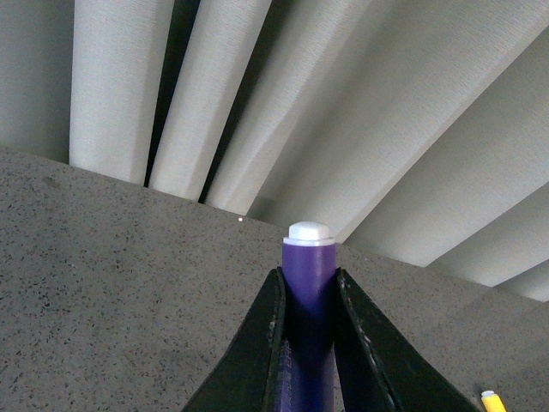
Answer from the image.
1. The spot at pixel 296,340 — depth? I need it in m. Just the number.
0.089
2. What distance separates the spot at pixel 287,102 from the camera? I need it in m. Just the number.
0.265
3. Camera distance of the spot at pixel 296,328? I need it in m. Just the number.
0.089
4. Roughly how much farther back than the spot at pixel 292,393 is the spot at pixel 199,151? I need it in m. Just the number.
0.221
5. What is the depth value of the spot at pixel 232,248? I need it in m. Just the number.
0.334
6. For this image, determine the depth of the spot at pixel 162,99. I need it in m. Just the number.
0.294
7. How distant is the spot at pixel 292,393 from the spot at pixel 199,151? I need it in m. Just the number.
0.254
